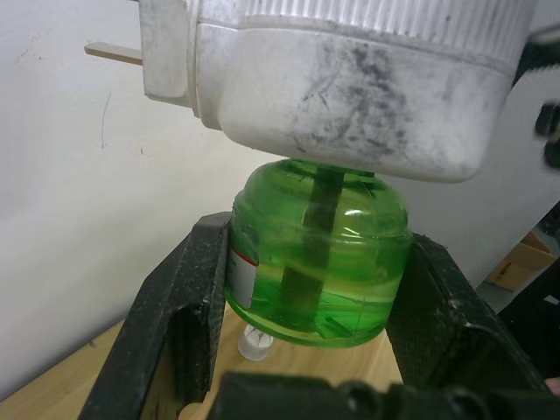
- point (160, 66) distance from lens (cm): 6
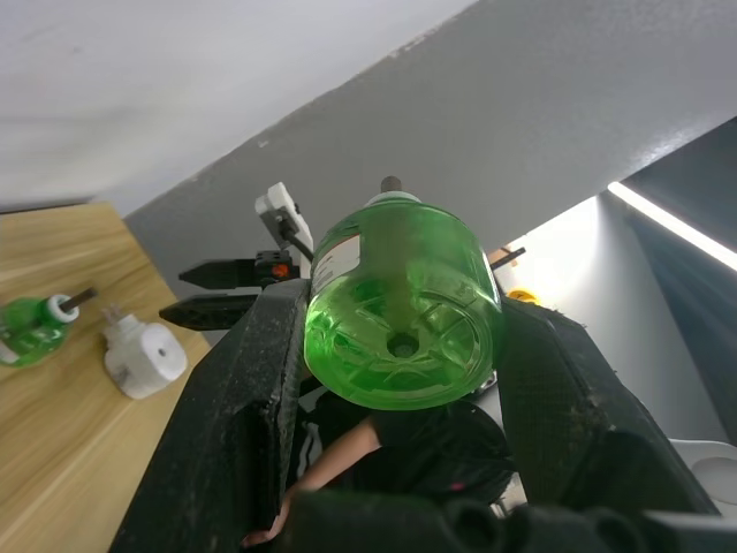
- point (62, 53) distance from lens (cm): 22
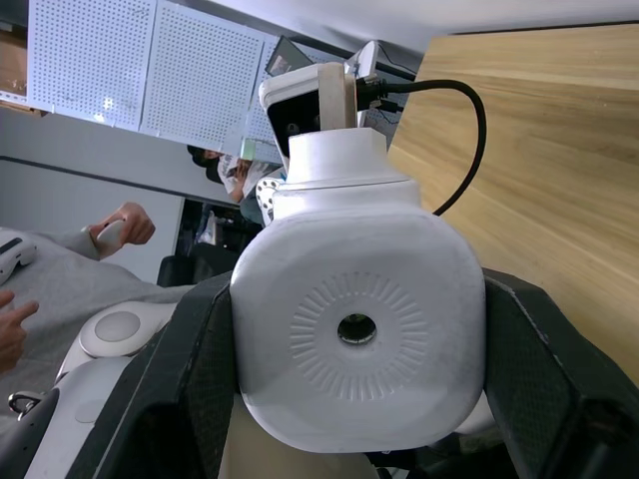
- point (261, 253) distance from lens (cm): 8
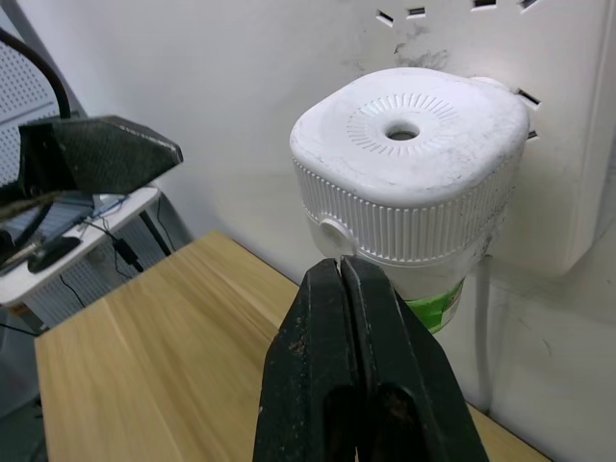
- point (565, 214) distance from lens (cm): 13
